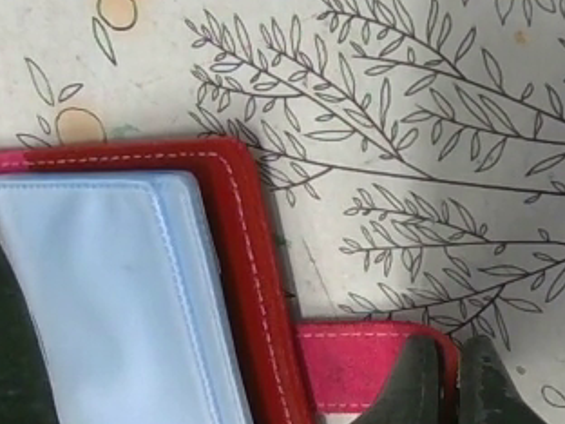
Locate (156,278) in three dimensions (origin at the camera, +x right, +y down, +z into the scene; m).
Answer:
(-0.024, 0.014, 0.166)

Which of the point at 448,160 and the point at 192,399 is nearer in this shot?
the point at 448,160

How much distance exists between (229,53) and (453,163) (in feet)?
0.155

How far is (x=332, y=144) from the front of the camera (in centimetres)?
14.8

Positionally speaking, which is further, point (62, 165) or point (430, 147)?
point (62, 165)

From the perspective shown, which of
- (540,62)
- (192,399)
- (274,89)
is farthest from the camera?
(192,399)

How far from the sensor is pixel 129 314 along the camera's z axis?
0.573 feet

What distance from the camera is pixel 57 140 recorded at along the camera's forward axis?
0.182 meters

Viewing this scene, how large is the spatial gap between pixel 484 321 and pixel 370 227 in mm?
28

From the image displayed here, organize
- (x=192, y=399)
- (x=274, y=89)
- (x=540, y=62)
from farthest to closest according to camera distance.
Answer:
(x=192, y=399) → (x=274, y=89) → (x=540, y=62)

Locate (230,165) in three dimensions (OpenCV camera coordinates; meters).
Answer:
(-0.009, -0.009, 0.156)

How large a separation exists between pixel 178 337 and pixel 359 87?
6.5cm

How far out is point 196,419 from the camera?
0.174 meters

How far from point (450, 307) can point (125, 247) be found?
2.63 inches

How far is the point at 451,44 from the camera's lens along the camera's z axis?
0.130 metres

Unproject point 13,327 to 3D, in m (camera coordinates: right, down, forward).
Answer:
(-0.060, 0.027, 0.197)

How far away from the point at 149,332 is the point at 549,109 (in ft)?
0.314

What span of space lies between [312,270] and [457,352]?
34 millimetres

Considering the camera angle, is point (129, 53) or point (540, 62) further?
point (129, 53)

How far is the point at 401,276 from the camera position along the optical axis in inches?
5.88

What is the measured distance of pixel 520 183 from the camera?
0.431ft

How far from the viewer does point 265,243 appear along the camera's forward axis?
0.517ft

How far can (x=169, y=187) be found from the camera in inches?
6.17
